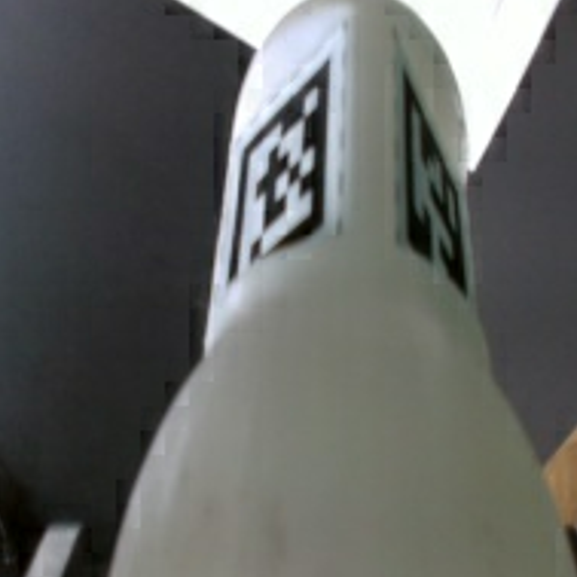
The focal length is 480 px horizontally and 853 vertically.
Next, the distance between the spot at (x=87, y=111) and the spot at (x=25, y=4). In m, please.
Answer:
0.035m
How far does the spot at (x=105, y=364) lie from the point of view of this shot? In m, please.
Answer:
0.313m
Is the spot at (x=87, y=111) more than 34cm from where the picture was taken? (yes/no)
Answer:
No
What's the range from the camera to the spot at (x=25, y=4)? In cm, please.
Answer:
20.9cm
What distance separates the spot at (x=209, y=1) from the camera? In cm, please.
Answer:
16.9cm
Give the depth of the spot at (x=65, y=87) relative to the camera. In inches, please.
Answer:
8.9in
